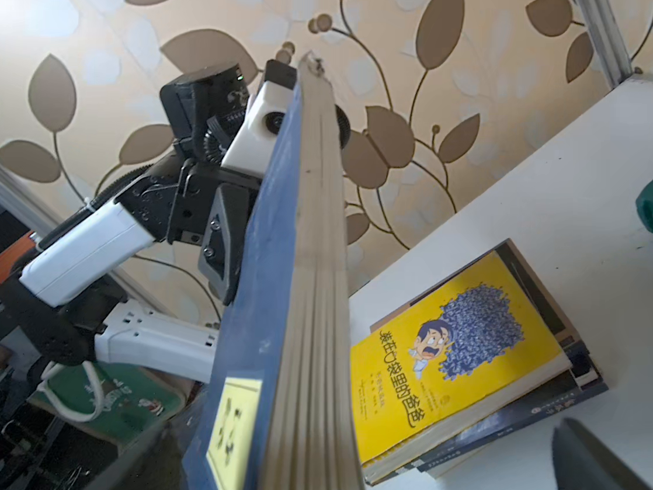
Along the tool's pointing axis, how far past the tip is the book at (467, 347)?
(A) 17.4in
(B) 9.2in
B

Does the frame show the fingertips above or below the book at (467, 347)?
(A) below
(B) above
A

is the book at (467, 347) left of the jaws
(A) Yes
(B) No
B

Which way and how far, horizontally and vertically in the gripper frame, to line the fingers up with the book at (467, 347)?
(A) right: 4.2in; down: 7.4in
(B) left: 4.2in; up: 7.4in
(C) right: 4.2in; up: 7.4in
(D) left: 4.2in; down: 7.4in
A

